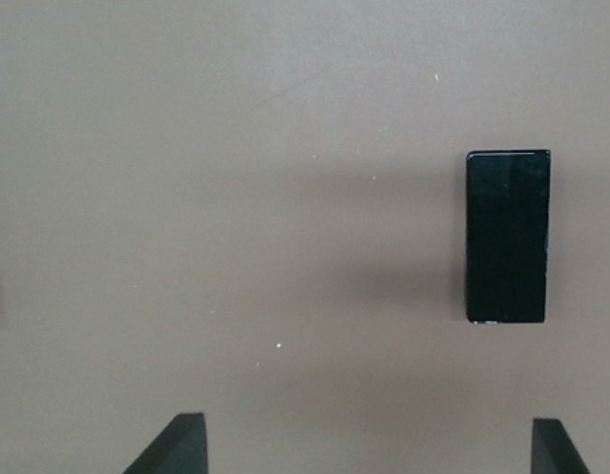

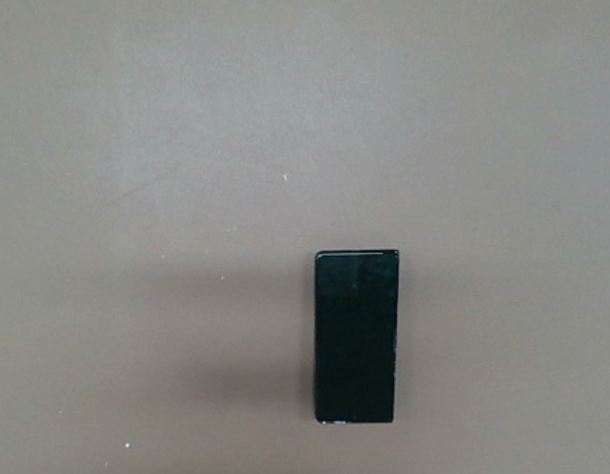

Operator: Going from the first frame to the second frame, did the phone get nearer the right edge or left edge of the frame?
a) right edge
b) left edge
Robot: b
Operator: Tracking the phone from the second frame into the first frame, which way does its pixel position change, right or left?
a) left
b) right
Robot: b
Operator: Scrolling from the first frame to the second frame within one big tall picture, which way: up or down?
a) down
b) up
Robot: b
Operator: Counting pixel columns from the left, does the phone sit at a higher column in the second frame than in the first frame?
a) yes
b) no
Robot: b
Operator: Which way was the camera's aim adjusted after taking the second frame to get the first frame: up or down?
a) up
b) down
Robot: b
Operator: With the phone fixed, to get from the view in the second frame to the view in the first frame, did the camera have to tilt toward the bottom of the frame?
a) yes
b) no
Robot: a
